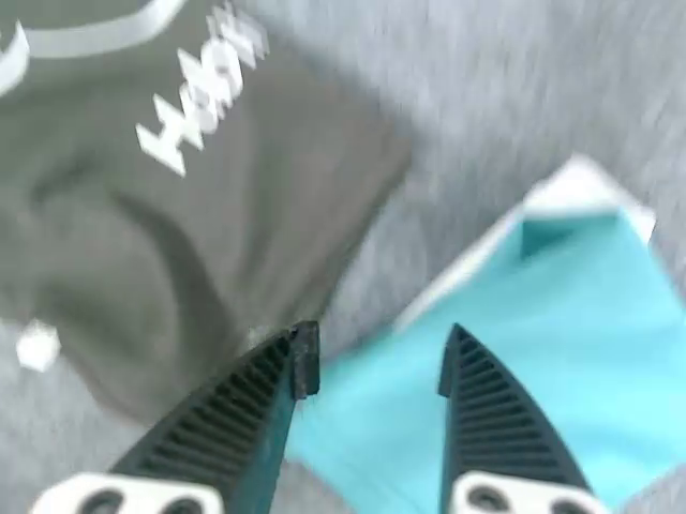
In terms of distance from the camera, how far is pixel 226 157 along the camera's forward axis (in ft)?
0.668

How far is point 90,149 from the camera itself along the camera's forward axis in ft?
0.636

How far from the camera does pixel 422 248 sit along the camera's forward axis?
0.749 ft

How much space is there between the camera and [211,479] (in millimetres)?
79

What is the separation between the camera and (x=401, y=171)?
217mm

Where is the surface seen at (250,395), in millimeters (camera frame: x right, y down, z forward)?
(-22, 29, 102)

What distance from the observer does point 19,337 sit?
207 millimetres

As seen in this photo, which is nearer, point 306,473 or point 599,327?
point 599,327

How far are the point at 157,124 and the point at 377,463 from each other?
6.56 inches

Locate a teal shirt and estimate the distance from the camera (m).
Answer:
(558,342), 0.189 m

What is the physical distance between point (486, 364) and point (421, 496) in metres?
0.124

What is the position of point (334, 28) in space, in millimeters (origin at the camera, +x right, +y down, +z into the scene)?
(-8, -94, 198)

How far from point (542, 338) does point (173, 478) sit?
0.151 m

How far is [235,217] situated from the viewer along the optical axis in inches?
8.28

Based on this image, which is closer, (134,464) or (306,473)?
(134,464)

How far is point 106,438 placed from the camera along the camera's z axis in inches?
8.80

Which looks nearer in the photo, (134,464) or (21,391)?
(134,464)

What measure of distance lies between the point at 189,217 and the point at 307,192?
52 millimetres
